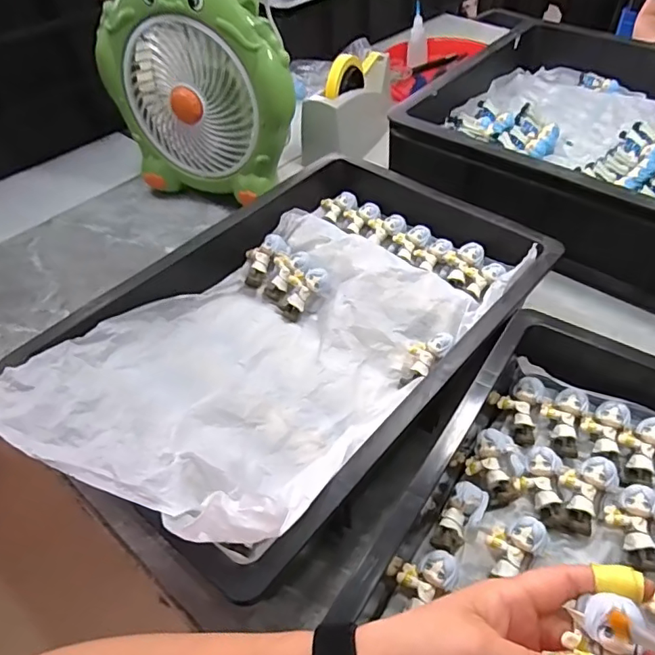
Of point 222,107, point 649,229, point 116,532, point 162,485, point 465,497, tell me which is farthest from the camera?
point 222,107

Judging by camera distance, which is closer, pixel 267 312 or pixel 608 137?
pixel 267 312

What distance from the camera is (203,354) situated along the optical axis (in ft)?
1.647

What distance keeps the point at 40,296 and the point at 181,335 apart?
27.6cm

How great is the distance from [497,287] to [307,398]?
0.701ft

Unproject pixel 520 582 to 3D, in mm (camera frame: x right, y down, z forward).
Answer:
(96, 127, 237)

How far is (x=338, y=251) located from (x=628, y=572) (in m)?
0.416

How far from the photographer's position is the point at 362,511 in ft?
1.376

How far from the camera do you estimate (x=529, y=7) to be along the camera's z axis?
7.390 feet

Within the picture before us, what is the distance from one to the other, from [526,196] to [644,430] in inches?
12.17

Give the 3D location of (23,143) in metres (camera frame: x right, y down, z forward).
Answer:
(-0.500, -0.299, 0.907)

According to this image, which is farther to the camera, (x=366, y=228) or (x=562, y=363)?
(x=366, y=228)

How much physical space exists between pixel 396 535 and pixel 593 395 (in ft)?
0.754

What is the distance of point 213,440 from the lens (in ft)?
1.327

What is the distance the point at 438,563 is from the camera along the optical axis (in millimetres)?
333

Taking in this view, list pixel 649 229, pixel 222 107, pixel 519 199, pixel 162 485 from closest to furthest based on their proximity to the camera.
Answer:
pixel 162 485 → pixel 649 229 → pixel 519 199 → pixel 222 107

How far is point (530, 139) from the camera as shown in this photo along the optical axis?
0.670m

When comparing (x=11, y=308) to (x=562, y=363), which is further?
(x=11, y=308)

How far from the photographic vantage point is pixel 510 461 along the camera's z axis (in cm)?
40.0

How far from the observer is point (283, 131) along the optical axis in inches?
25.97

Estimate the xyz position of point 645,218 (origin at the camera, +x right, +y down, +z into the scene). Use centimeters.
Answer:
(32.9, -11.1, 51.8)

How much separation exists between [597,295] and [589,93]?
37.5cm

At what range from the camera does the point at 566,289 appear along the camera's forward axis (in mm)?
597
